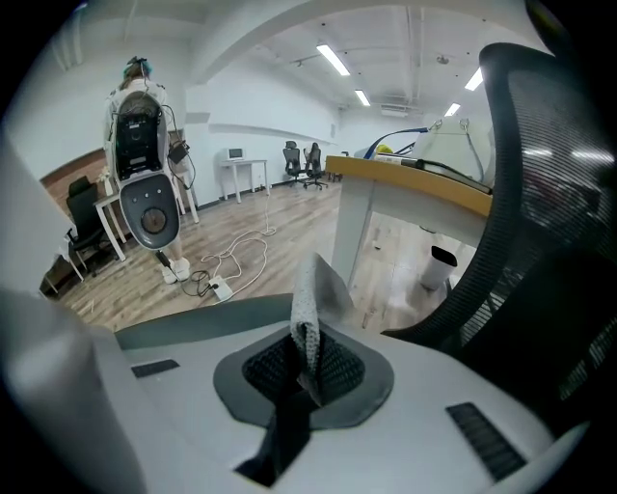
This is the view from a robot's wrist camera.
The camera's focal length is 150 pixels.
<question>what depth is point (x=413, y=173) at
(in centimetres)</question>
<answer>Point (x=413, y=173) sits about 14.0 centimetres away.</answer>
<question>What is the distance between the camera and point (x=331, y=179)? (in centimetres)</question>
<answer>About 494.0 centimetres from the camera.</answer>
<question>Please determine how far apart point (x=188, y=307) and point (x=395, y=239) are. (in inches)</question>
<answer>About 79.3 inches apart.</answer>
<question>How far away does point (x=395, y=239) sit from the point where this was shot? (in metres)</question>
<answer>1.543 metres from the camera.</answer>
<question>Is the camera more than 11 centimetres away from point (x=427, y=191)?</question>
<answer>Yes.</answer>
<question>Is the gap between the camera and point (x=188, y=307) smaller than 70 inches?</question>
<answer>Yes.</answer>
